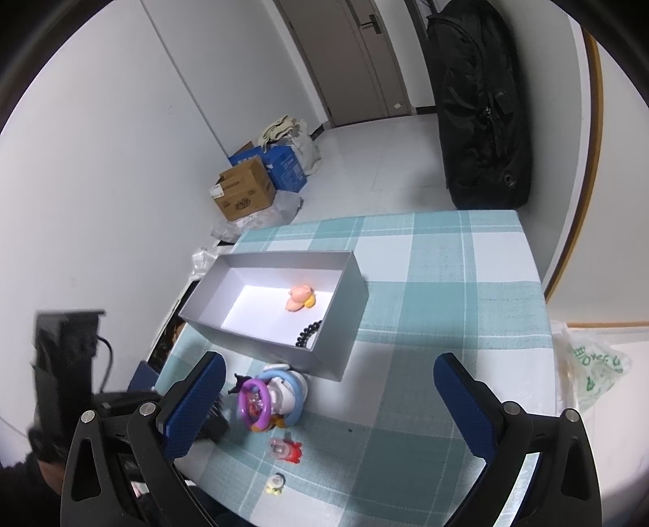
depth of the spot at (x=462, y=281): 221 millimeters
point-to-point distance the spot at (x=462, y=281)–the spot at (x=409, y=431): 147 millimeters
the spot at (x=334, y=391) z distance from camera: 197 millimeters
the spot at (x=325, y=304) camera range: 263 millimeters
